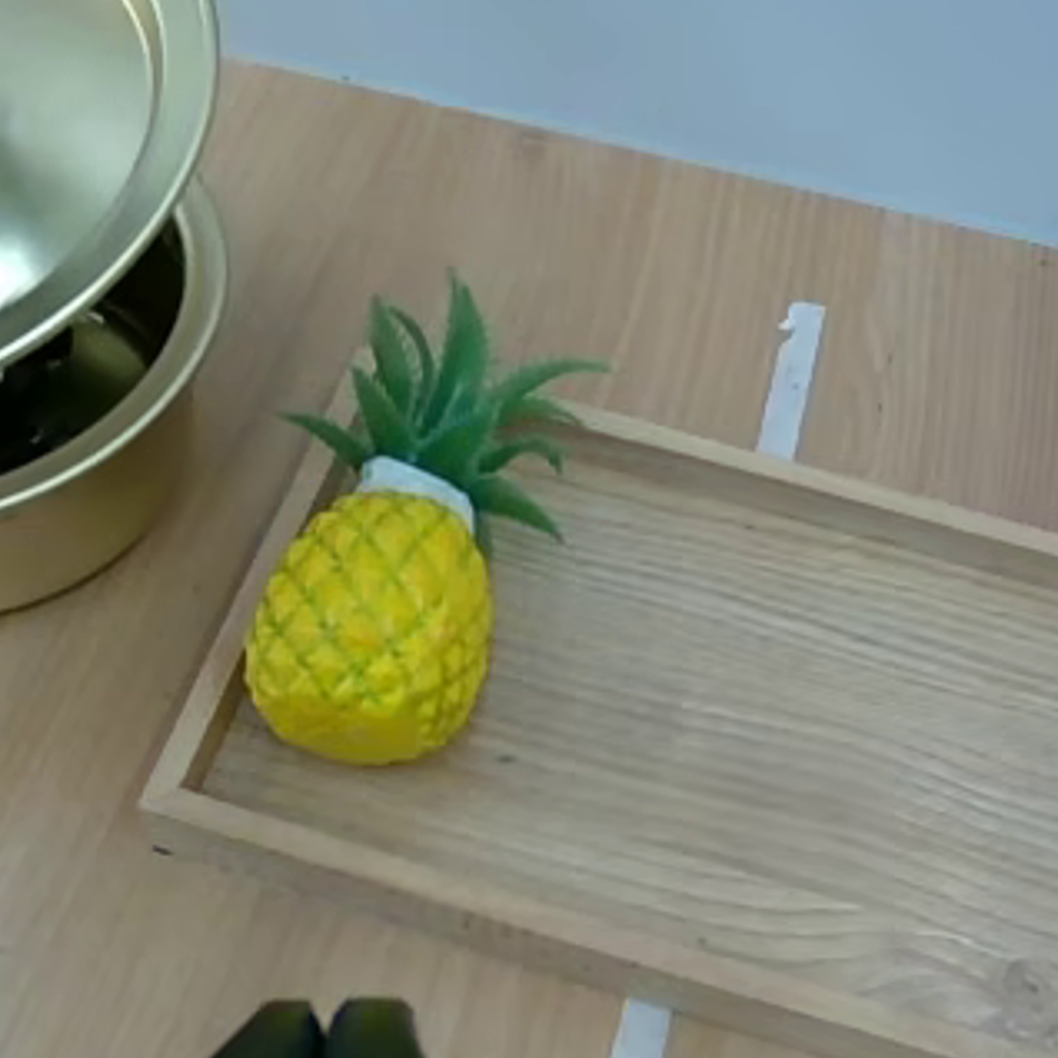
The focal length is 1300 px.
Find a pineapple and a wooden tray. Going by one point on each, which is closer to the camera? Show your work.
Pineapple: pixel (370, 640), depth ≈ 29.3 cm
Wooden tray: pixel (836, 766), depth ≈ 34.7 cm
Compare the depths: 29.3 < 34.7
Closer: pineapple
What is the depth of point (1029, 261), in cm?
45.5
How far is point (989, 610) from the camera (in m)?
0.372
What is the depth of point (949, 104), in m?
0.428
